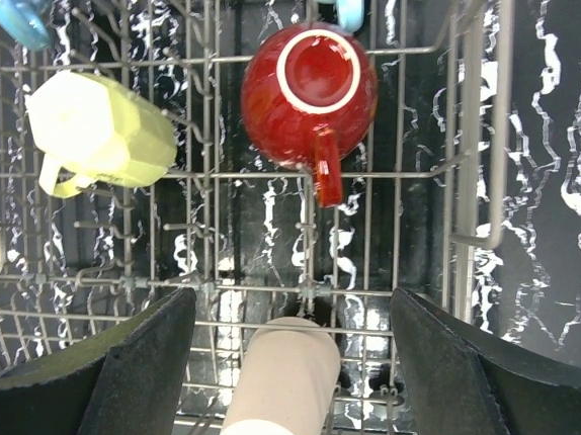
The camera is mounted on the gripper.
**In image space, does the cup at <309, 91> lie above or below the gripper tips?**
The cup at <309, 91> appears above the gripper tips in the image.

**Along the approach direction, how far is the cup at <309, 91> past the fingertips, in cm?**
17.1 cm in the pointing direction.

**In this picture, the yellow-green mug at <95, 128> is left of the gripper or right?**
Looks like left.

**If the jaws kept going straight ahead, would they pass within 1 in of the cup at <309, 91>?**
yes

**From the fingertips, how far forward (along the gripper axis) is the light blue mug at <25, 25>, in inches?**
Estimated 10.5 in.

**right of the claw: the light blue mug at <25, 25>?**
no

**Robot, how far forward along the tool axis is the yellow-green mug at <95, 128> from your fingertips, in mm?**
Around 160 mm to go.

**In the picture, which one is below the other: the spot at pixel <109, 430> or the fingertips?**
In the picture, the spot at pixel <109, 430> is below the fingertips.

